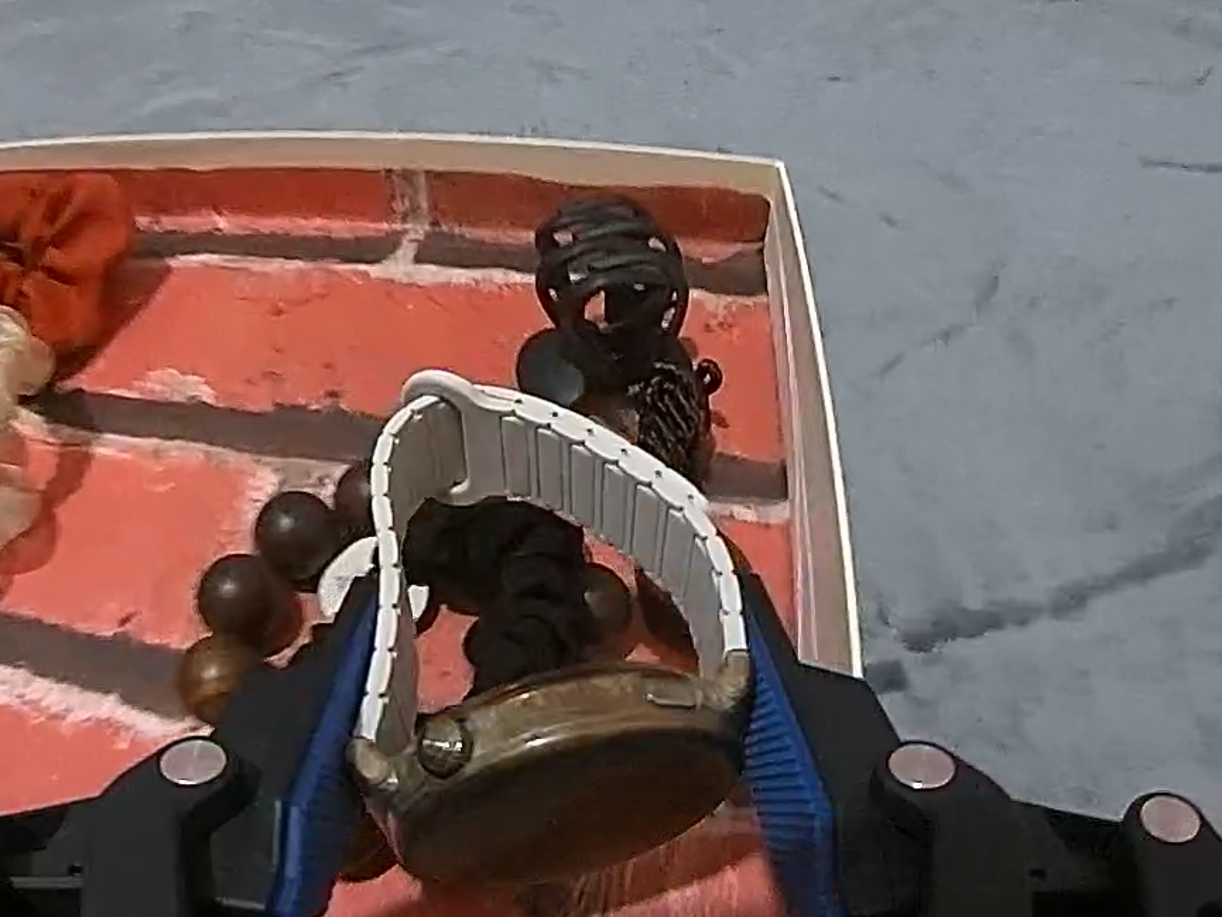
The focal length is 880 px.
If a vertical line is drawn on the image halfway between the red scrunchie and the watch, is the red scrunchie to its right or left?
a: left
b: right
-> a
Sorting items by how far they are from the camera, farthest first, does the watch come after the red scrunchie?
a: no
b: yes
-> b
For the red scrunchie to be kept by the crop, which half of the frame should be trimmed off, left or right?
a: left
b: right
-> b
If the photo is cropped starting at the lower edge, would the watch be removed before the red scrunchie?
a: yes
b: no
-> a
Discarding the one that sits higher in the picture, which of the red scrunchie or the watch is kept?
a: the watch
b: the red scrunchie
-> a
